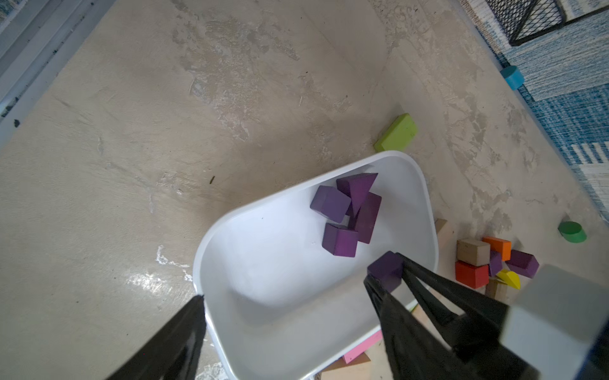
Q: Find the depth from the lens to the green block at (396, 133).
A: Estimated at 27.3cm.
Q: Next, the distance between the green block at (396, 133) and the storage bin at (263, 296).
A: Somewhere around 24.7cm.
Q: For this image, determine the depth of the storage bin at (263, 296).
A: About 24.1cm.
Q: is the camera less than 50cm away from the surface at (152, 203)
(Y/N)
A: Y
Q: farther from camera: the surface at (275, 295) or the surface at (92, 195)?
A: The surface at (275, 295) lies farther out.
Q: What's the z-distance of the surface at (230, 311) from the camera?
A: Depth: 21.9cm.
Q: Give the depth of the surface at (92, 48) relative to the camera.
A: Its depth is about 18.4cm.
